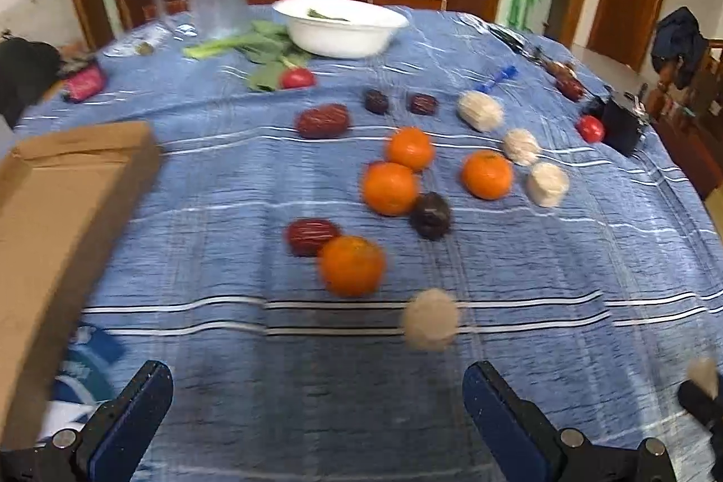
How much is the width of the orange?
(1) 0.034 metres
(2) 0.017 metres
1
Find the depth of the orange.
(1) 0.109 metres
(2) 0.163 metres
2
